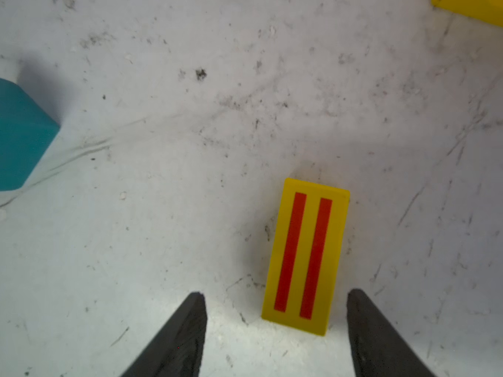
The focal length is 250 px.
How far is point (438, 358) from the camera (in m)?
0.11
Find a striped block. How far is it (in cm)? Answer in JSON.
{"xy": [313, 206], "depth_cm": 10.7}
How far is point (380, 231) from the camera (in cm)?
11.6
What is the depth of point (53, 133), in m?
0.14
